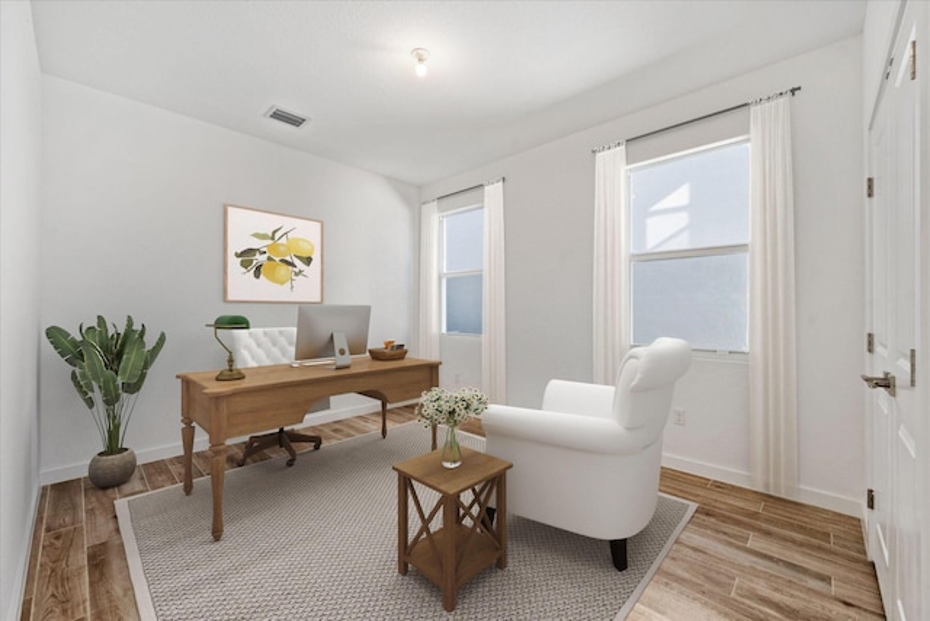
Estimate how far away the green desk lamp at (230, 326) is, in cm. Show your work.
Opposite edges: (226, 314), (238, 380)
True size: about 39.2 cm
Size in pixels = sqrt((238 - 226)^2 + (380 - 314)^2) = 67 px
Focal length: about 390 px
Distance from the camera = focal length * true size / size in pixels = 390 * 39.2 / 67 = 228.2 cm
